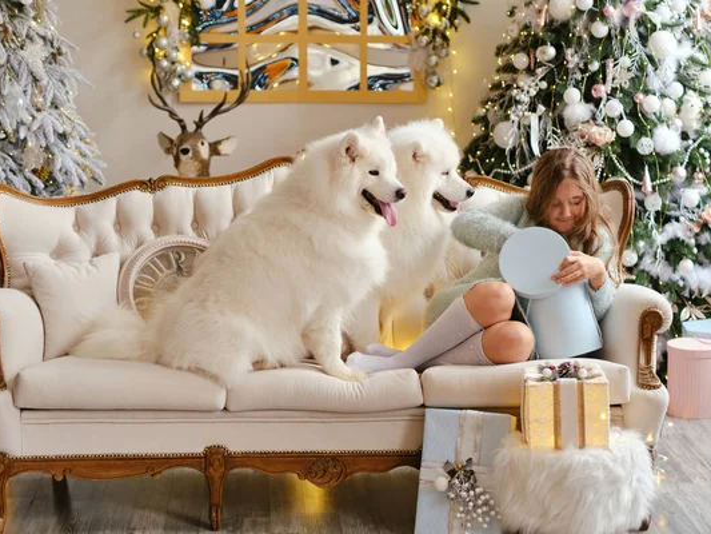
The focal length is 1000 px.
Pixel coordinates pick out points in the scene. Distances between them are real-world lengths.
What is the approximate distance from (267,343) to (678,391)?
76.9 inches

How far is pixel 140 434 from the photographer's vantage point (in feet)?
9.33

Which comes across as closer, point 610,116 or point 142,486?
point 142,486

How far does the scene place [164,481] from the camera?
10.9ft

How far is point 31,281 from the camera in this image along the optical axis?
313 centimetres

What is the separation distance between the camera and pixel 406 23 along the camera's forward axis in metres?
5.45

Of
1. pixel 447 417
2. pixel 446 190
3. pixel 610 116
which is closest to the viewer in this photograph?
pixel 447 417

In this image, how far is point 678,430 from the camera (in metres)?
3.87

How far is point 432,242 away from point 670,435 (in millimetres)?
1284

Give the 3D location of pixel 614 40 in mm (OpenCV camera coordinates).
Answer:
(1126, -984, 4373)

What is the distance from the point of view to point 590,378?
2.71m

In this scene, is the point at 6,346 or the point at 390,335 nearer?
the point at 6,346

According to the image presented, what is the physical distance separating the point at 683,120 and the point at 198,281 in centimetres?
249

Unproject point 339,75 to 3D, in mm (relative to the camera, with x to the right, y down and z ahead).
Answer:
(-87, -1044, 5476)

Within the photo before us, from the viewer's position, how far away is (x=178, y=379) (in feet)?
9.24

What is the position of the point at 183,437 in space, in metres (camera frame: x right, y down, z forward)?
(-0.49, 0.48, 2.85)

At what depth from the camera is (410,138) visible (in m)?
3.23

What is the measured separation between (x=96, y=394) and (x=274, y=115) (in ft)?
9.65

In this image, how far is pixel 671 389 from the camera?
13.3ft

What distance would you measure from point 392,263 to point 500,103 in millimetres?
1811

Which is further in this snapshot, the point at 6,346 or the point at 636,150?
the point at 636,150

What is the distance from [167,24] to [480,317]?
2996mm

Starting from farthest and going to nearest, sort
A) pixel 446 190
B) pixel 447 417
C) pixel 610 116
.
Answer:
pixel 610 116 > pixel 446 190 > pixel 447 417
